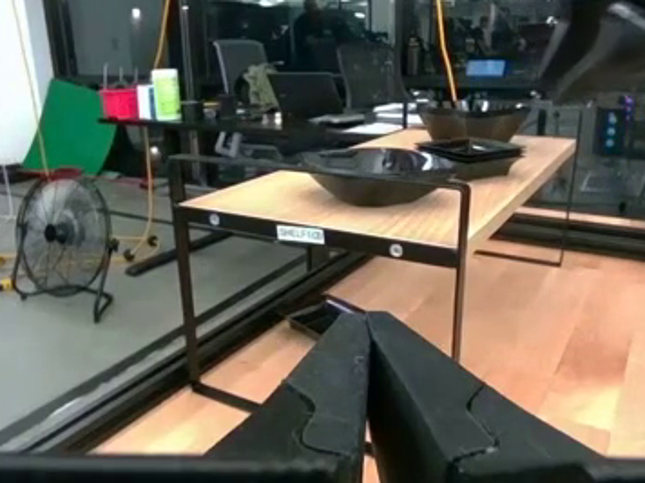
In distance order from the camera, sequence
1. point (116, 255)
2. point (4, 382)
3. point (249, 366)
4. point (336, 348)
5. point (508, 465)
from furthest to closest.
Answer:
point (116, 255) → point (4, 382) → point (249, 366) → point (336, 348) → point (508, 465)

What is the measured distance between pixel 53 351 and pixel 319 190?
7.309 ft

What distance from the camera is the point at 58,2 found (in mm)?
4629

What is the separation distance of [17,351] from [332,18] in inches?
108.75

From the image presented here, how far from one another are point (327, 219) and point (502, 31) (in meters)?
3.638

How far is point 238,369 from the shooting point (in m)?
0.468

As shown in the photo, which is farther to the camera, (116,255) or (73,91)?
(73,91)

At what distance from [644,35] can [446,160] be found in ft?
0.542

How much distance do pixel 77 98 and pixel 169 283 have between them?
251.0 centimetres

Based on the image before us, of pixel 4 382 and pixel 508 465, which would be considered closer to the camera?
pixel 508 465

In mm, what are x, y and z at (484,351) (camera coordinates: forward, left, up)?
(494, -136, -93)

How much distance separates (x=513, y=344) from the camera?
50.7cm

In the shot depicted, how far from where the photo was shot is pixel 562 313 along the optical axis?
56.1 centimetres

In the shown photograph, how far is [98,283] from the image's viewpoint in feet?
9.081

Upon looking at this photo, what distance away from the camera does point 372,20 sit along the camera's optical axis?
12.410 feet

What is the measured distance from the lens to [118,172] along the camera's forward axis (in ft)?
17.093

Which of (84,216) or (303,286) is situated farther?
(84,216)

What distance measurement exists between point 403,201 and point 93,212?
2563mm

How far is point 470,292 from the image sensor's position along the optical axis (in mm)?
614

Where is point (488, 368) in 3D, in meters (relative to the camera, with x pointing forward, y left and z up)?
(0.468, -0.131, -0.101)

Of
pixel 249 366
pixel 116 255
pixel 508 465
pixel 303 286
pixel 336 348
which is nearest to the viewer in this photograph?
pixel 508 465

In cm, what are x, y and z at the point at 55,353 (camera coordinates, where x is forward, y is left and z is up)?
(231.0, 106.6, -44.8)

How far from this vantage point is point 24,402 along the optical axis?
6.562ft
